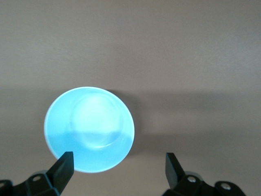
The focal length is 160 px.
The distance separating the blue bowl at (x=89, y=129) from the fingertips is 4.2 inches.
